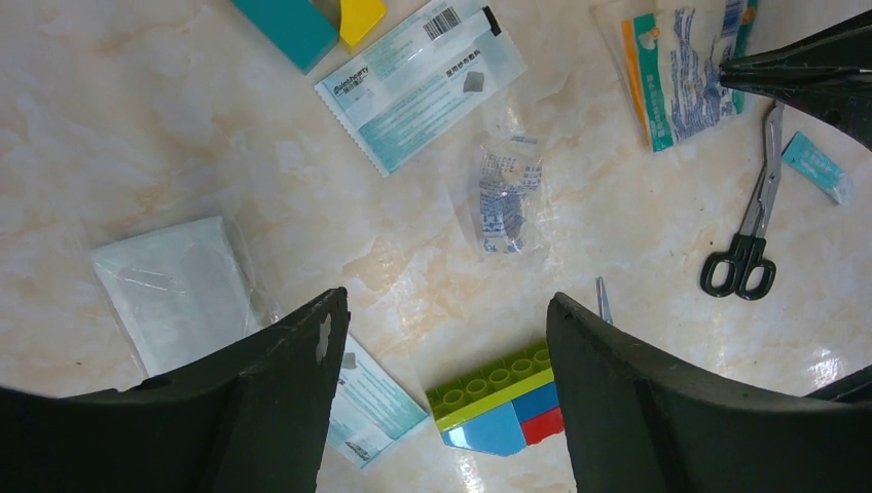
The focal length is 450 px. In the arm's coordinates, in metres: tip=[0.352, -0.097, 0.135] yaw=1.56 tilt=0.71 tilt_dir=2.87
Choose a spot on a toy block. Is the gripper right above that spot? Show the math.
Toy block: pixel (499, 401)
Where the gripper would land: (399, 241)
Error right in the picture ≈ 0.056 m
Error up in the picture ≈ -0.095 m
Picture right, in the arm's axes = (cos(yaw), sin(yaw)) = (cos(1.56), sin(1.56)) = (0.011, 1.000)
Picture up, in the arm's axes = (-sin(yaw), cos(yaw)) = (-1.000, 0.011)
Move = error right × picture right + error up × picture up = 0.056 × (0.011, 1.000) + (-0.095) × (-1.000, 0.011) = (0.096, 0.055) m
Target = tip + move = (0.352, -0.097) + (0.096, 0.055) = (0.448, -0.042) m
Length of the move = √(0.096² + 0.055²) = 0.111 m
Lined up (within 0.02 m)? 0.111 ≥ 0.02, so no
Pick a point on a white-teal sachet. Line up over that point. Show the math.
White-teal sachet: pixel (422, 77)
Where the gripper would land: (399, 241)
Error right in the picture ≈ 0.012 m
Error up in the picture ≈ 0.092 m
Picture right, in the arm's axes = (cos(yaw), sin(yaw)) = (cos(1.56), sin(1.56)) = (0.011, 1.000)
Picture up, in the arm's axes = (-sin(yaw), cos(yaw)) = (-1.000, 0.011)
Move = error right × picture right + error up × picture up = 0.012 × (0.011, 1.000) + 0.092 × (-1.000, 0.011) = (-0.092, 0.013) m
Target = tip + move = (0.352, -0.097) + (-0.092, 0.013) = (0.260, -0.084) m
Length of the move = √((-0.092)² + 0.013²) = 0.093 m
Already lined up (within 0.02 m)? 0.093 ≥ 0.02, so no
